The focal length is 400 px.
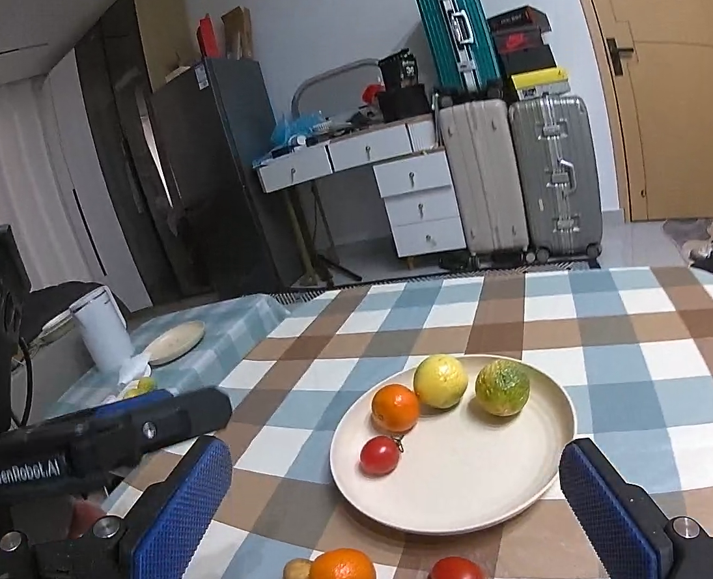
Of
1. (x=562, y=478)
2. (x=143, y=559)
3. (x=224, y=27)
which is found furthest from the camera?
(x=224, y=27)

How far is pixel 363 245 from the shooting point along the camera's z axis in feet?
8.48

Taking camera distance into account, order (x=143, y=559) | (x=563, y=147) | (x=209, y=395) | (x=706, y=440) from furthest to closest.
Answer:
(x=563, y=147) > (x=706, y=440) > (x=209, y=395) > (x=143, y=559)

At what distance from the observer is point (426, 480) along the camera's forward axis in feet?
0.91

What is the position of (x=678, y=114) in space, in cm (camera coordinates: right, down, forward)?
(180.0, -109.5, 157.8)

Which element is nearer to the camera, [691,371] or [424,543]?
[424,543]

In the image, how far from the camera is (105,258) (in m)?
2.98

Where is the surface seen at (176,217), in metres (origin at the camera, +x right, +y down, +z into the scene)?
(-1.240, -0.513, 2.525)

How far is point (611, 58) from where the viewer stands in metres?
1.62

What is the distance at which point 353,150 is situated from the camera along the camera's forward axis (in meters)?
1.87

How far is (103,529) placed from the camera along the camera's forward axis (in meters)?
0.06

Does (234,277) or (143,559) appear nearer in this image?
(143,559)

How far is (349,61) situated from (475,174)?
44.88 inches

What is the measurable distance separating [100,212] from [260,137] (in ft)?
5.38

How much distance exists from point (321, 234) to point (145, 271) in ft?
4.93

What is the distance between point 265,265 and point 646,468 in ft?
7.35

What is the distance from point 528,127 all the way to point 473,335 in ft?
4.74

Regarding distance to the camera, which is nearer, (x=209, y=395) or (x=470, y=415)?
(x=209, y=395)

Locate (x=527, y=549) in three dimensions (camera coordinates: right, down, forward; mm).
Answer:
(106, 163, 196)

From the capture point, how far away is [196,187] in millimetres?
2260

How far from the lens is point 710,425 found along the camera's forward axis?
211 mm

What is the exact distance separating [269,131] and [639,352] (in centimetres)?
244.0

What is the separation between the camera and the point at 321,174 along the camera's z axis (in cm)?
195.3
